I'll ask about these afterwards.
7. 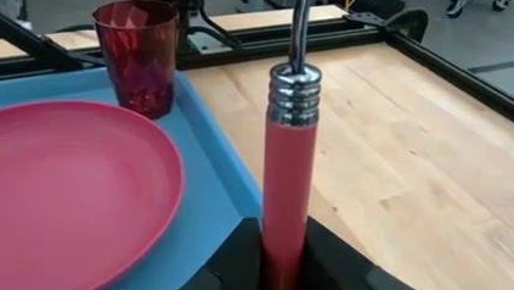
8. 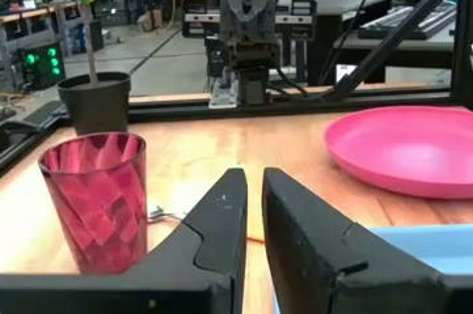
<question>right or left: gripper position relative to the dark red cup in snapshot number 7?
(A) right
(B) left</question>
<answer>(A) right</answer>
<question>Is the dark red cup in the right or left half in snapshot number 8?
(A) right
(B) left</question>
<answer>(B) left</answer>
